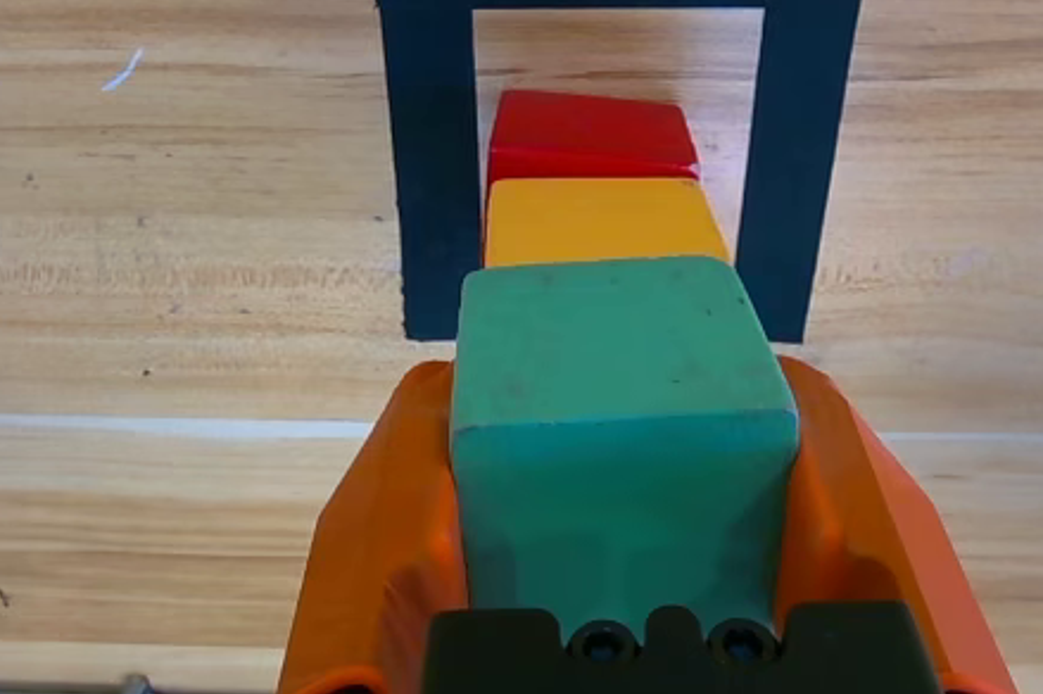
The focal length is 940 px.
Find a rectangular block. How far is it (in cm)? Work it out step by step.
Position in the image: (626, 409)
Opposite edges: (452, 457), (798, 434)
Apparent size = sqrt((798 - 452)^2 + (457 - 434)^2) = 347 px
True size: about 4.1 cm
Depth = focal length * true size / apparent size = 940 * 4.1 / 347 = 11.1 cm
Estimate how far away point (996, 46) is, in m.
0.201
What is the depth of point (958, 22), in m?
0.199
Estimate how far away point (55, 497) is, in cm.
27.4
